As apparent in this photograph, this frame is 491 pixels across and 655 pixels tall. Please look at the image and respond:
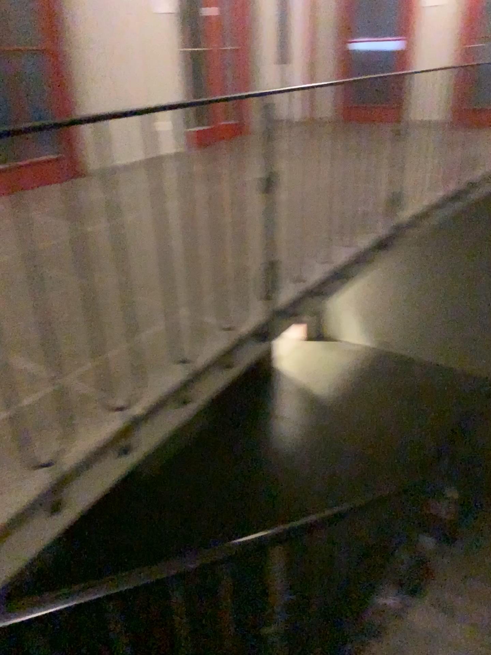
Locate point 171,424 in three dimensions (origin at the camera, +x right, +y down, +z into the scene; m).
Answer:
(-0.23, 0.33, 1.71)

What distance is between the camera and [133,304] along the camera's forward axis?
99.6 inches

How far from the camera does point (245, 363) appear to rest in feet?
6.65

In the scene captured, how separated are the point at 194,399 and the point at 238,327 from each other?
1.88 feet

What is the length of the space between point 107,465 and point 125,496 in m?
0.16

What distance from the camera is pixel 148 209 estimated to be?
13.4 feet

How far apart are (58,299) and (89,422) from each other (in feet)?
3.29

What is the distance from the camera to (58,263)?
3.10 meters

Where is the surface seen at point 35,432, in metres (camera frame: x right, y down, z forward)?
(-0.64, 0.34, 1.65)

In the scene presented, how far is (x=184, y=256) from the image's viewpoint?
3111 millimetres

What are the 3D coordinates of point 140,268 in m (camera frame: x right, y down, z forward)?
(-0.56, -0.28, 2.95)

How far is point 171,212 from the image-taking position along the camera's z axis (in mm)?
3979

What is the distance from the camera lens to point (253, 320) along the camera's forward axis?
2.40m

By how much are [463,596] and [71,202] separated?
3.97 m

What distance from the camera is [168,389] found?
6.18 feet

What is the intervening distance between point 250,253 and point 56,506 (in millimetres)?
1897

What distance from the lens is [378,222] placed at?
12.1 feet
